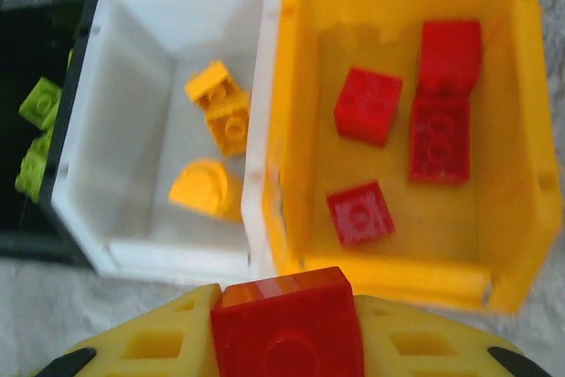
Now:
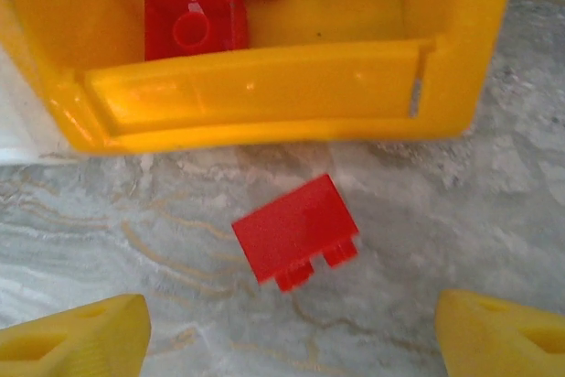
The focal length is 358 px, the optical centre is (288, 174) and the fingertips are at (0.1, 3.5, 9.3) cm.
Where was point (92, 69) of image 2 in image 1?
[306, 253]
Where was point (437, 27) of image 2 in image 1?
[504, 265]
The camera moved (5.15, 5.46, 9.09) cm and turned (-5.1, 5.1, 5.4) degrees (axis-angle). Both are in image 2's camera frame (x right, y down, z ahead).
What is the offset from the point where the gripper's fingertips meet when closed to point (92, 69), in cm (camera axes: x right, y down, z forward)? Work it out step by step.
Same point in image 1: (306, 253)
Lens distortion: small
Corrected for the turn = (306, 253) rotated by (5.1, -5.1, -5.4) degrees = (280, 220)
Shift in x = 280 - 92 = 188 px
Pixels from centre = 280 - 288 = -8 px
Depth = (focal length * move right - pixels from centre * move ahead) / shift = (358 * 5.15 - (-8) * 9.09) / 188 = (1843.7 - (-72.72)) / 188 = 1916.42 / 188 = 10.2 cm
Right of the camera = (x - centre x) * depth / focal length = (92 - 288) * 10.2 / 358 = -5.6 cm
Down from the camera = (y - centre y) * depth / focal length = (69 - 174) * 10.2 / 358 = -3.0 cm
Offset = (right, down, depth) - fingertips = (-5.6, -3.0, 10.2) - (0.1, 3.5, 9.3) = (-5.7, -6.5, 0.9) cm
Between the fingers? no
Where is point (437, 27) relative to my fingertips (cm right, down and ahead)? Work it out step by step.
Same point in image 1: (504, 265)
Lens distortion: small
Corrected for the turn = (504, 265) rotated by (5.1, -5.1, -5.4) degrees = (465, 210)
Shift in y = 210 - 27 = 183 px
Pixels from centre = 210 - 174 = 36 px
Depth = (focal length * move down - pixels from centre * move ahead) / shift = (358 * 5.46 - 36 * 9.09) / 183 = (1954.68 - 327.24) / 183 = 1627.44 / 183 = 8.9 cm
Right of the camera = (x - centre x) * depth / focal length = (437 - 288) * 8.9 / 358 = 3.7 cm
Down from the camera = (y - centre y) * depth / focal length = (27 - 174) * 8.9 / 358 = -3.7 cm
Offset = (right, down, depth) - fingertips = (3.7, -3.7, 8.9) - (0.1, 3.5, 9.3) = (3.6, -7.2, -0.4) cm
Between the fingers? no
